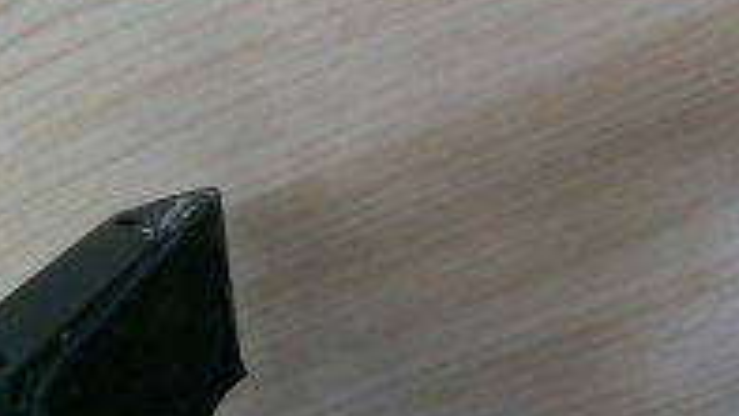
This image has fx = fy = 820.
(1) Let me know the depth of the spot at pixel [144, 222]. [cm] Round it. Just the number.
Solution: 9
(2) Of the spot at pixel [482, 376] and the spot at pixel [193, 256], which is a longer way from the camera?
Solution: spot at pixel [482, 376]
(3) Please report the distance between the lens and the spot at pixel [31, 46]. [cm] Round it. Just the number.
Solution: 11
